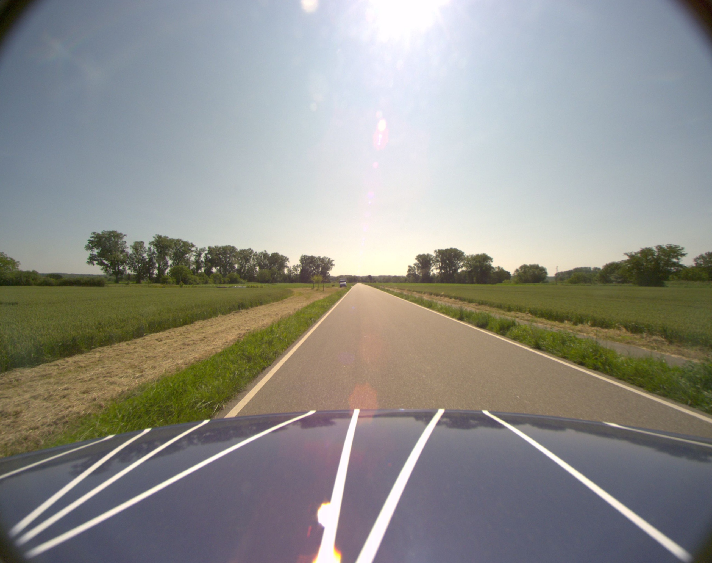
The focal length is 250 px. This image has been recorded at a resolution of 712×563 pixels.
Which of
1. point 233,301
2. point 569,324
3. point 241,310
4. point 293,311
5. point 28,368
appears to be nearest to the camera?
point 28,368

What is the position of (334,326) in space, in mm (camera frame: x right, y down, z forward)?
(-842, 1584, 9322)

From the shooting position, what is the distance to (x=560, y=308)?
566 inches

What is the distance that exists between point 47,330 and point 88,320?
2673mm

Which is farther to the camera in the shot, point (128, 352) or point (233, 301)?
point (233, 301)

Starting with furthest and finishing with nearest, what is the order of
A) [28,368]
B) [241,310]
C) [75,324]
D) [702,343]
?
1. [241,310]
2. [75,324]
3. [702,343]
4. [28,368]

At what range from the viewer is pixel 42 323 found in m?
9.95

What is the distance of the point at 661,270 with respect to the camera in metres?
74.4

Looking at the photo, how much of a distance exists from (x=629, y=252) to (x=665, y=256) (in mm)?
7814

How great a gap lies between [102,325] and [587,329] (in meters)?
18.8

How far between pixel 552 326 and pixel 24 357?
55.7ft

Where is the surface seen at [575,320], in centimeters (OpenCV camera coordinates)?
(972, 164, 1117)

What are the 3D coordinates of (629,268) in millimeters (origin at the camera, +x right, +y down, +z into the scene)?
(86239, -4956, 79364)

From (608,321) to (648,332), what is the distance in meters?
1.54

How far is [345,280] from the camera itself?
75287mm

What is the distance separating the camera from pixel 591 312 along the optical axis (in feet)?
40.4

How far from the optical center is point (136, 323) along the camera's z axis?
999 cm

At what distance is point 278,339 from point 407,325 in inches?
201

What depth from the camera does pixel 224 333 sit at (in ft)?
32.6

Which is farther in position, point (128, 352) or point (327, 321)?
point (327, 321)

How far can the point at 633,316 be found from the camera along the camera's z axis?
11209 millimetres

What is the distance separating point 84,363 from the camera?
665 cm

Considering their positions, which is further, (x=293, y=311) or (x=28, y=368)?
(x=293, y=311)
